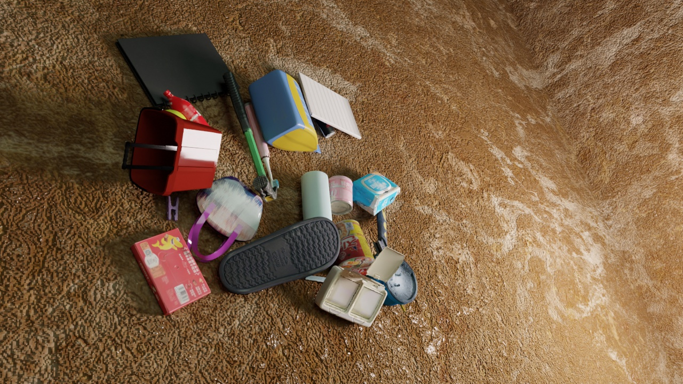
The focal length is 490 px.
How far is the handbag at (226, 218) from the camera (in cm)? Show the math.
Endpoints: (222, 177), (222, 254)
Physical size: about 14.8 cm
Apparent size = 254 - 177 = 77 px
Distance = focal length * physical size / apparent size = 490 * 14.8 / 77 = 94.2 cm
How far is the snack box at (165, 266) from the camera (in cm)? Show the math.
Endpoints: (153, 236), (188, 304)
Physical size: about 13.3 cm
Apparent size = sqrt((188 - 153)^2 + (304 - 236)^2) = 76 px
Distance = focal length * physical size / apparent size = 490 * 13.3 / 76 = 85.8 cm
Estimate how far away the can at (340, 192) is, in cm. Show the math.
Endpoints: (340, 175), (340, 215)
Physical size: about 9.6 cm
Apparent size = 215 - 175 = 40 px
Distance = focal length * physical size / apparent size = 490 * 9.6 / 40 = 117.6 cm
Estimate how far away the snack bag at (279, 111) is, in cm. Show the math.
Endpoints: (273, 70), (303, 151)
Physical size: about 21.1 cm
Apparent size = sqrt((303 - 273)^2 + (151 - 70)^2) = 86 px
Distance = focal length * physical size / apparent size = 490 * 21.1 / 86 = 120.2 cm
